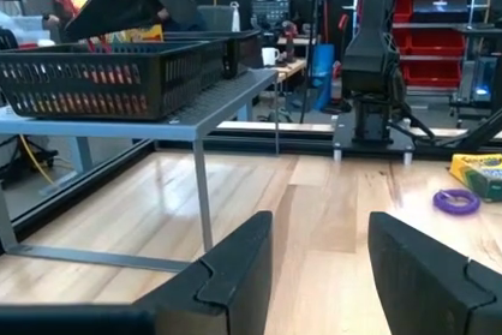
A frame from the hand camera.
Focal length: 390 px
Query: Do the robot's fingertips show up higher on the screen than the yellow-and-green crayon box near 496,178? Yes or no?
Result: No.
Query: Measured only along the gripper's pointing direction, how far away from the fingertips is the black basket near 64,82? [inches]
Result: 7.9 in.
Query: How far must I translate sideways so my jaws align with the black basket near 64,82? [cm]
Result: Left by 18.1 cm.
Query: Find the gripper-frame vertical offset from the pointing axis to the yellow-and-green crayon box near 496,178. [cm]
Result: Down by 12.1 cm.
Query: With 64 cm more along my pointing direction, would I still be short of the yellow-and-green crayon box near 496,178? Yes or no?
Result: No.
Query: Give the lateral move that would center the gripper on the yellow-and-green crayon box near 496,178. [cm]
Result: Right by 24.2 cm.
